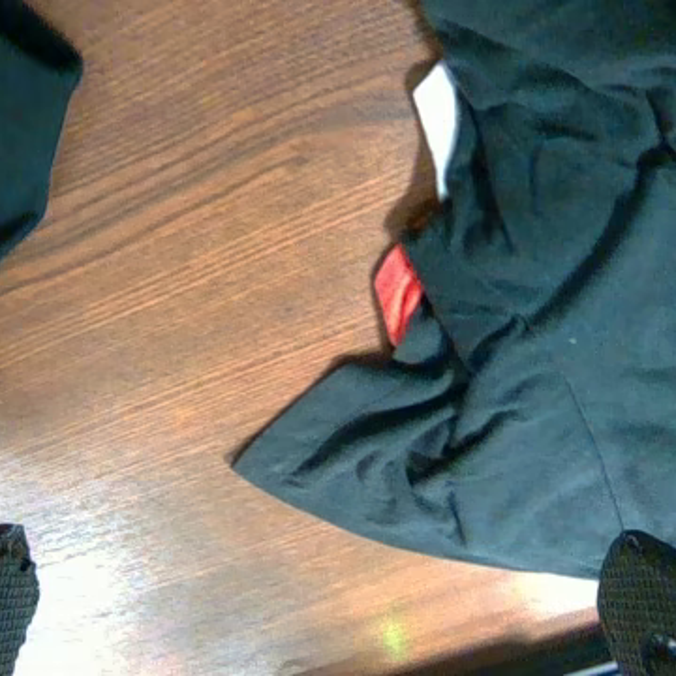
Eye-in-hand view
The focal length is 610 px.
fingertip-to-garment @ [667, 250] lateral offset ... 12.9cm to the right
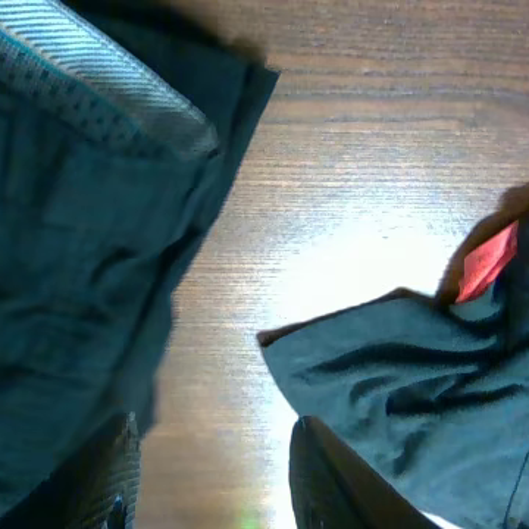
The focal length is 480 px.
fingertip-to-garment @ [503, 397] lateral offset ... 14.6cm to the right
